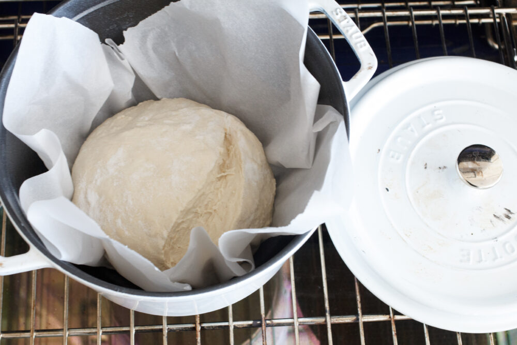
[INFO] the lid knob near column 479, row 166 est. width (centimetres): 4.1
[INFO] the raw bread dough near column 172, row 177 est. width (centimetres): 16.6
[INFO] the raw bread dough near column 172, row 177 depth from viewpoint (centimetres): 54.5
